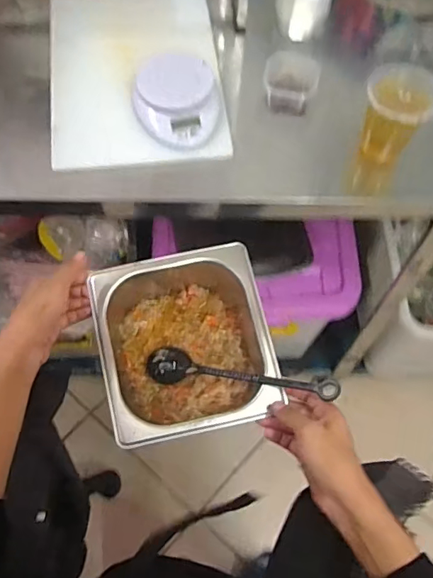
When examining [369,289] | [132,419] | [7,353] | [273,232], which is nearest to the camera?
[7,353]

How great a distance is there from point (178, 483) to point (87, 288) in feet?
3.115

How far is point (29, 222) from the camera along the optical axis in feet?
3.692

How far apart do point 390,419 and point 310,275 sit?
587mm

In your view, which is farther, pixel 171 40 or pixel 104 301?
pixel 171 40

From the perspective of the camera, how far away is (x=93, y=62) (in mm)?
801

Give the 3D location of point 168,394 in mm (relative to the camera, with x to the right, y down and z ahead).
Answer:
(-50, 110, 529)

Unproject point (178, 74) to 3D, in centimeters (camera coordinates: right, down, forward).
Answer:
(-5.4, -29.6, 75.4)

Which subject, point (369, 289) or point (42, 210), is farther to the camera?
point (369, 289)

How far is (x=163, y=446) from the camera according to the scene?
1329 millimetres

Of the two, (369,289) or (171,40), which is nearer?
(171,40)

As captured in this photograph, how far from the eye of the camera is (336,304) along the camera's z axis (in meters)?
1.046

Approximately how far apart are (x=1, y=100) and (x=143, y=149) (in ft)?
1.536

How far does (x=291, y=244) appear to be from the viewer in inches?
41.33

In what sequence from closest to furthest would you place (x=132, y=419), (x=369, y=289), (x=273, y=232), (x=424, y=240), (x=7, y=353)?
(x=7, y=353)
(x=132, y=419)
(x=424, y=240)
(x=273, y=232)
(x=369, y=289)

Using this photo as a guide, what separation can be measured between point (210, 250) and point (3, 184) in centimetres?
71.5

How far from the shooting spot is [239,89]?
91.7cm

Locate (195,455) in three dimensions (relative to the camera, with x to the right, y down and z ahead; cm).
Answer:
(-5.6, 43.9, 132.9)

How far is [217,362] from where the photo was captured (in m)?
0.542

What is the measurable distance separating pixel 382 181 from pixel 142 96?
0.367 m

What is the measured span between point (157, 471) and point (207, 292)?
2.923 feet

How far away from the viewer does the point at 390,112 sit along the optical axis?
2.220ft

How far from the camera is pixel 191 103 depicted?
0.748 m
